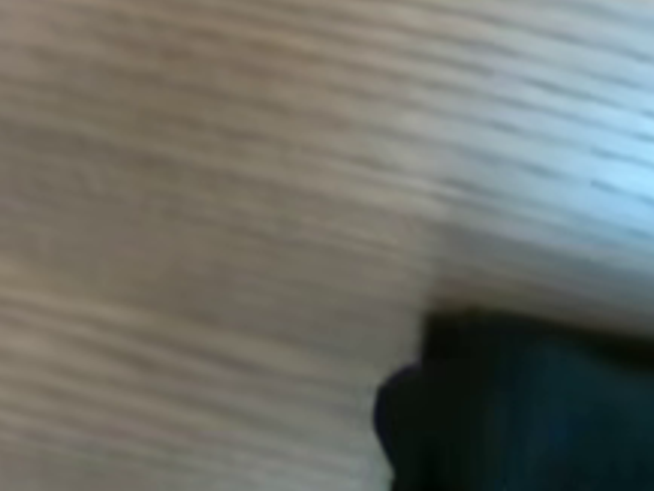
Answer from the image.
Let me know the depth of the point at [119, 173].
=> The camera depth at the point at [119, 173] is 26.4 centimetres.
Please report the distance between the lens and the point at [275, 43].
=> The depth of the point at [275, 43] is 25.6 centimetres.
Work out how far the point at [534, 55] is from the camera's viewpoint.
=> The distance from the camera to the point at [534, 55] comes out to 24.7 centimetres.
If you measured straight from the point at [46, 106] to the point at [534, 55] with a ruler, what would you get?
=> The 3D distance between the point at [46, 106] and the point at [534, 55] comes to 12.6 centimetres.
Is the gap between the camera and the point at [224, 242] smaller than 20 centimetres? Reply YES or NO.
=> NO
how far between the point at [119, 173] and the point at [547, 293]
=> Between the point at [119, 173] and the point at [547, 293], the distance is 11.4 centimetres.
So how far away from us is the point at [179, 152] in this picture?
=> The estimated depth of the point at [179, 152] from the camera is 26.1 centimetres.
